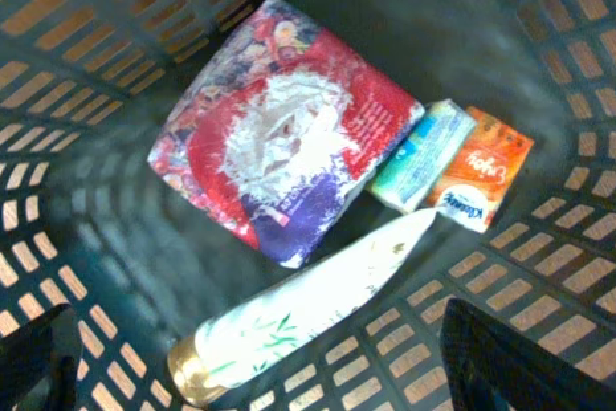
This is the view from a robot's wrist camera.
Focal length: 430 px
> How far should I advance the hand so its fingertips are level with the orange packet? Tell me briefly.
188 millimeters.
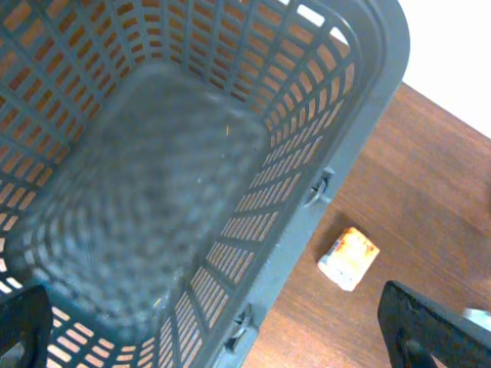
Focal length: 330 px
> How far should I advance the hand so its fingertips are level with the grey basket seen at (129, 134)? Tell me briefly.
393 millimeters.
